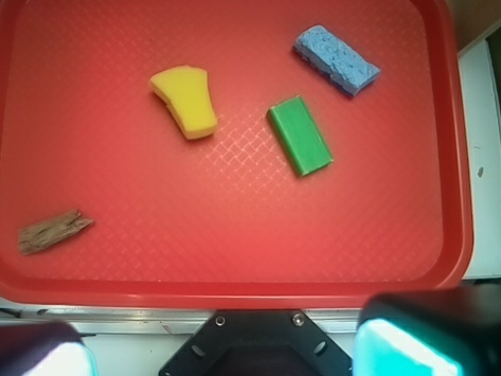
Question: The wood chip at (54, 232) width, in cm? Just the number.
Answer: 2.2

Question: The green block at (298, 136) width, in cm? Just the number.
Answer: 3.4

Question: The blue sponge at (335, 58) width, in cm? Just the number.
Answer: 3.3

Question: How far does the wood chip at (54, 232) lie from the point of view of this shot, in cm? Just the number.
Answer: 27.6

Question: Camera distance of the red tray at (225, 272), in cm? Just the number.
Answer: 29.3

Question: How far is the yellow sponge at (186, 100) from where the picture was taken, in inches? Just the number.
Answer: 11.4

